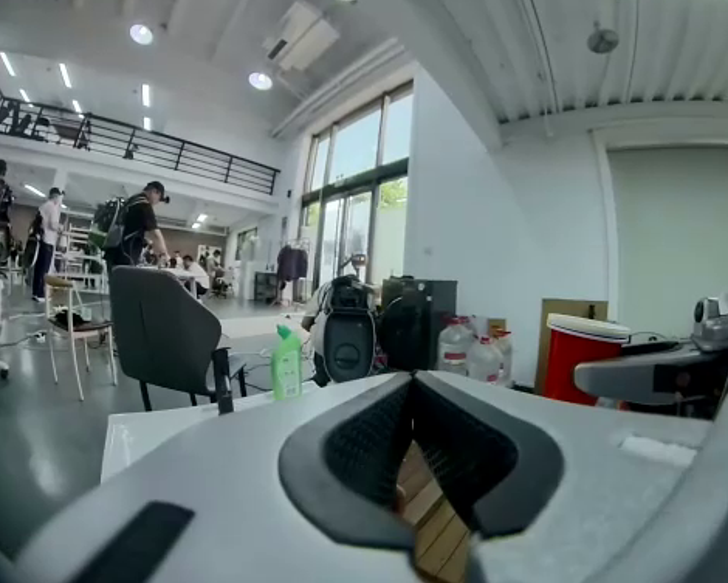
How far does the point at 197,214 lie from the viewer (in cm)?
579.7

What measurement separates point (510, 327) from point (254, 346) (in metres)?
2.73

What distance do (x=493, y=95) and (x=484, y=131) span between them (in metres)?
0.37

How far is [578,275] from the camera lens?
62.55 inches

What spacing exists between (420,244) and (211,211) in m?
5.87

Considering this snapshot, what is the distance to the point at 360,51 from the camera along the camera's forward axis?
10.573 feet

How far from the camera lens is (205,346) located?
0.74m

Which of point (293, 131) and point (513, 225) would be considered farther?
point (293, 131)

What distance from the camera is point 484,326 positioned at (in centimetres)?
220.3

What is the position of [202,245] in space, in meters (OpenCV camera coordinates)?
(-4.965, -1.208, 6.612)

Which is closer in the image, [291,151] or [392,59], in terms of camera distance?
[392,59]

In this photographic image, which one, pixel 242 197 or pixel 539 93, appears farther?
pixel 242 197

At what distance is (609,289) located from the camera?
1.36 metres

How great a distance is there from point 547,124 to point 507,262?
4.926 feet

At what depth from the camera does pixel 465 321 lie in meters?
1.98

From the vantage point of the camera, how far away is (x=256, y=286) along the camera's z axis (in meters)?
5.76

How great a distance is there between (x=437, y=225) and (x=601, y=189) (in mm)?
1846

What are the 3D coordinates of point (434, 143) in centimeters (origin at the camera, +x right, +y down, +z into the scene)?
(87.1, -194.7, 258.9)

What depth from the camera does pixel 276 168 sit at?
5758 mm

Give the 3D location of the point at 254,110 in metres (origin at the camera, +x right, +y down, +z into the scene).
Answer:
(-3.101, -4.503, 4.942)

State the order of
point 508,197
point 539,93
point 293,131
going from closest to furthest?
point 539,93, point 508,197, point 293,131

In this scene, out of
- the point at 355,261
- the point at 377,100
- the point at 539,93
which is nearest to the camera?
the point at 539,93

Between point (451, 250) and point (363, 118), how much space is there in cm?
357.9
